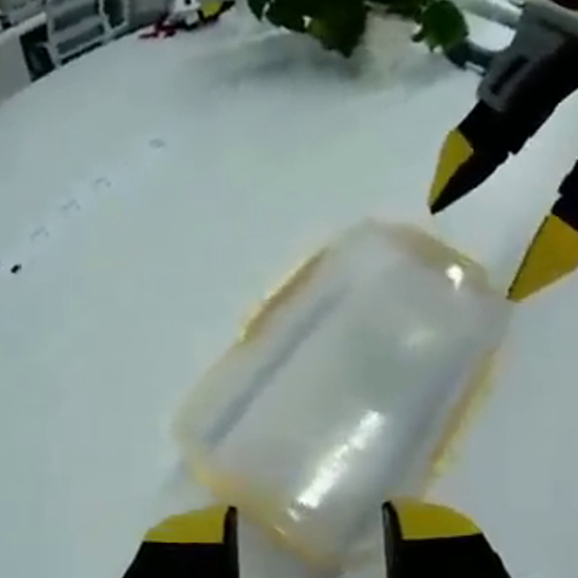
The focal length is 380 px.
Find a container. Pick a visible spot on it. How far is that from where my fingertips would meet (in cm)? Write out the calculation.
Where the fingertips would meet: pixel (305, 476), depth ~ 12.4 cm
Container: pixel (350, 387), depth ~ 24.0 cm
Forward = object depth - fingertip depth = 24.0 - 12.4 = 11.6 cm
Right of the fingertips ~ 2.7 cm
Down from the fingertips ~ -1.4 cm
Straight-line distance = sqrt(forward**2 + right**2 + down**2) = sqrt(11.6**2 + 2.7**2 + (-1.4)**2) = 12.0 cm
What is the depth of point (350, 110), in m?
0.420
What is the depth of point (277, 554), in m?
0.186
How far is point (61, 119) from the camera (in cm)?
40.9
